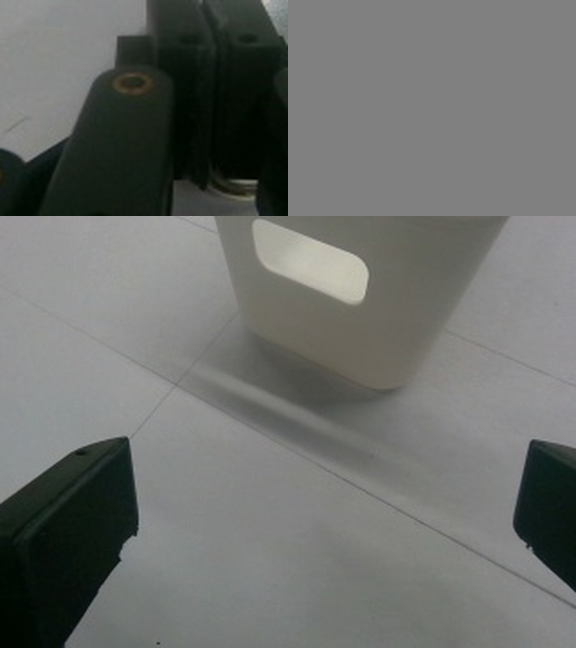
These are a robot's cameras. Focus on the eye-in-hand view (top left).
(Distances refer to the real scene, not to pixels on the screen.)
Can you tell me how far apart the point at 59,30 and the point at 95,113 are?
0.039m

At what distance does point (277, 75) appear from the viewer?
0.081 m

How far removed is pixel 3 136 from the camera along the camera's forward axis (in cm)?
10.4

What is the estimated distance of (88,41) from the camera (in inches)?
4.24

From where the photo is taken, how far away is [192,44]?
8.5 centimetres

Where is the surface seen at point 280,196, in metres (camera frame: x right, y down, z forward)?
(0.023, 0.015, 0.082)

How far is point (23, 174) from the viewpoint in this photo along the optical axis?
6.8 cm

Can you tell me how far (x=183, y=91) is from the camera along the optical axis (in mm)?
87

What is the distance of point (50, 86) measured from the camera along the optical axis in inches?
4.17

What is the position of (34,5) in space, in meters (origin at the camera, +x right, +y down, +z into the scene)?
(-0.024, -0.023, 0.107)

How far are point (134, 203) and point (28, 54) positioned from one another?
0.190 feet

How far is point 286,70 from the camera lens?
8.3cm

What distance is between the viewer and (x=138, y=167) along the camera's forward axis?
64 millimetres

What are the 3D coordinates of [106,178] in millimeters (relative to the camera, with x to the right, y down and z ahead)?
(-5, 9, 62)

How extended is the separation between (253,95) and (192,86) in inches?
0.42
